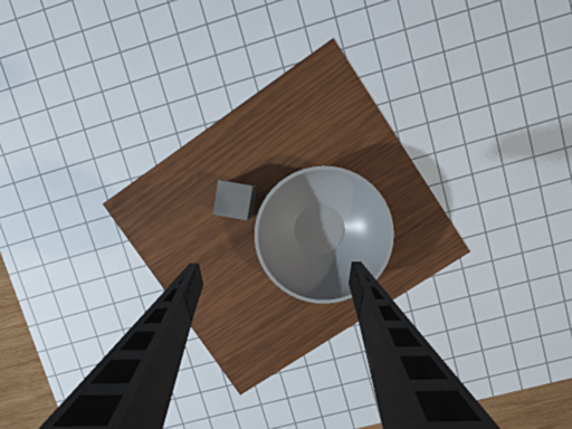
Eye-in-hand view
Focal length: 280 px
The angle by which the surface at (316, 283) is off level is 51°.
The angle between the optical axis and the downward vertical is 5°.
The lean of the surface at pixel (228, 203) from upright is 90°.
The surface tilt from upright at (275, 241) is 47°.
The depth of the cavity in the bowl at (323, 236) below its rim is 41 millimetres.
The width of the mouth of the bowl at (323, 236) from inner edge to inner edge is 119 millimetres.
